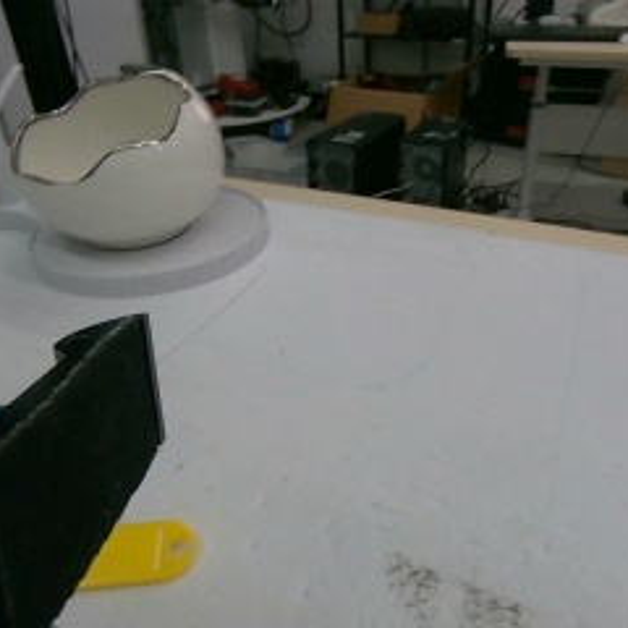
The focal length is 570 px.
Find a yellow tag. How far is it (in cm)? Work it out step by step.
Pixel: (150, 548)
Edges: (135, 525), (140, 583)
Span in pixels = √((140 - 135)² + (583 - 525)²) = 58 px
True span ≈ 2.0 cm
Distance from the camera = focal length × true span / span in pixels = 570 × 2.0 / 58 = 19.7 cm
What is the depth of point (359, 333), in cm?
32.2
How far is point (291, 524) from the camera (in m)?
0.216
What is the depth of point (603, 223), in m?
1.953
